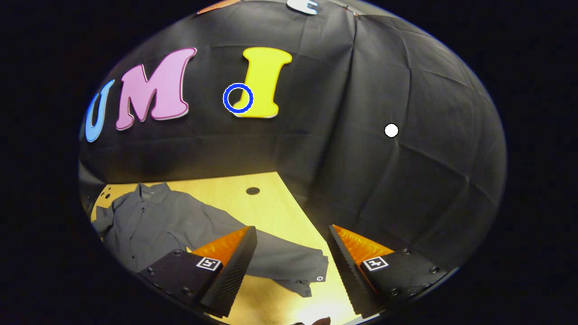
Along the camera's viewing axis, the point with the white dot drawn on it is 39 cm out.
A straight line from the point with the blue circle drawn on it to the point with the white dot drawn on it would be 53 cm long.
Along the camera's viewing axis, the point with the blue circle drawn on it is 41 cm out.
